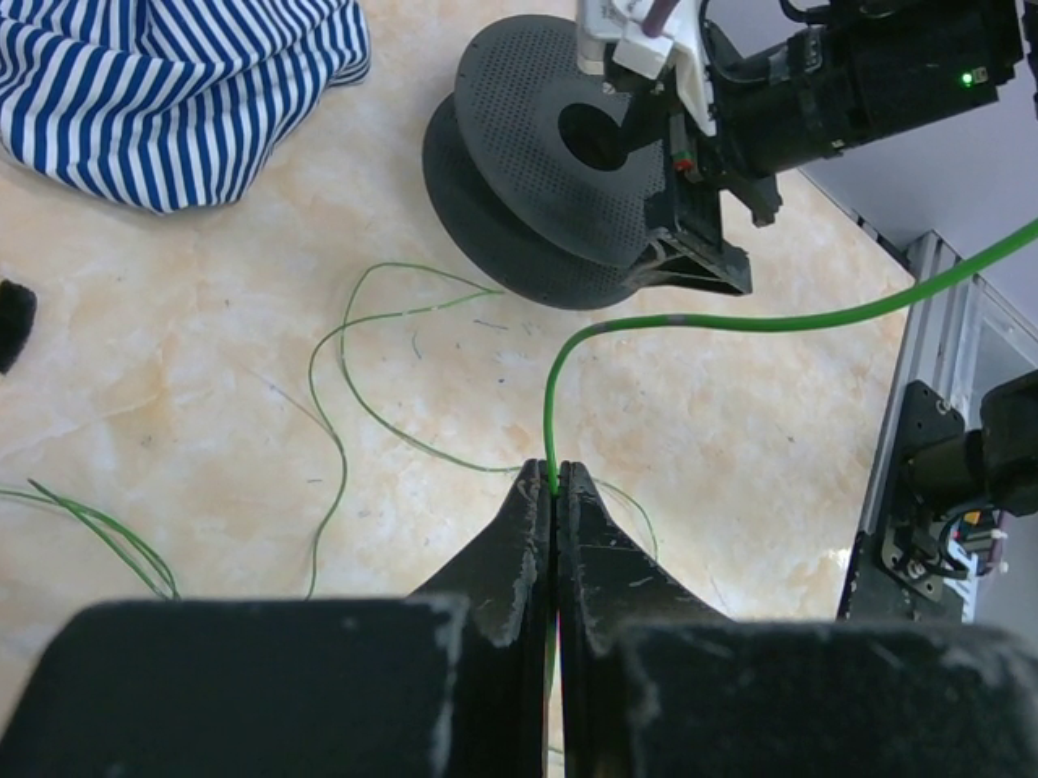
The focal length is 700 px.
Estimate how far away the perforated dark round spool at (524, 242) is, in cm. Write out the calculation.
Physical size ≈ 16.3 cm
Edges: (424, 140), (590, 309)
Size in the image = √((590 − 424)² + (309 − 140)²) = 237 px
Distance from the camera = focal length × physical size ÷ size in the image = 700 × 16.3 ÷ 237 = 48.1 cm
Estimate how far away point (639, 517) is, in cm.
46.4
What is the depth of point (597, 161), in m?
0.50
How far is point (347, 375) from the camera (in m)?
0.41
